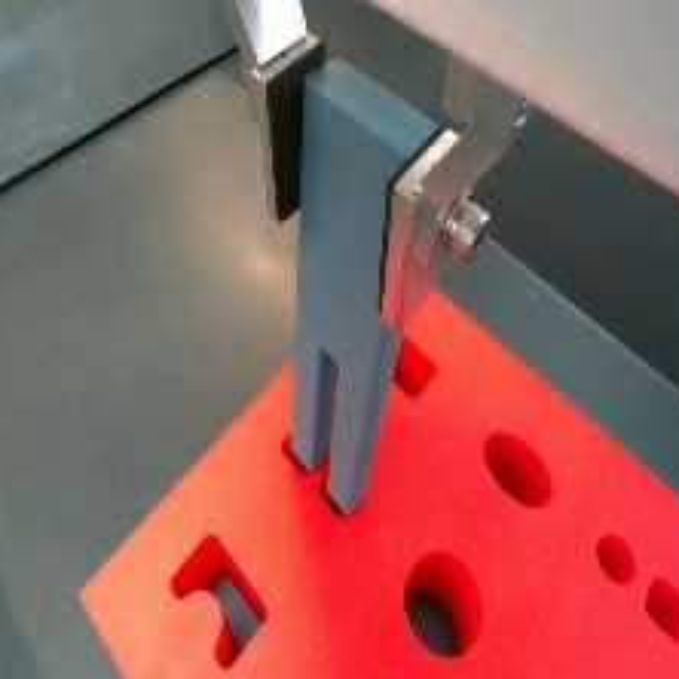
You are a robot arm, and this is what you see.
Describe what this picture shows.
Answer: A gripper with two metal fingers holds a blue-grey two-pronged piece upright with its prongs at slots in a red board that has several other holes, above a grey surface.
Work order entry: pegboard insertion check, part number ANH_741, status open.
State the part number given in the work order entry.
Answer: The part number is ANH_741.
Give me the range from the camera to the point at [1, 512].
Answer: Its depth is about 27.1 cm.
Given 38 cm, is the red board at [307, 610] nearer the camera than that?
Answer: yes
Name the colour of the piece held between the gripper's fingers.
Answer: It is blue-grey.
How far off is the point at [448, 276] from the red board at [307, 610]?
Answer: Roughly 23.2 cm in a straight line.
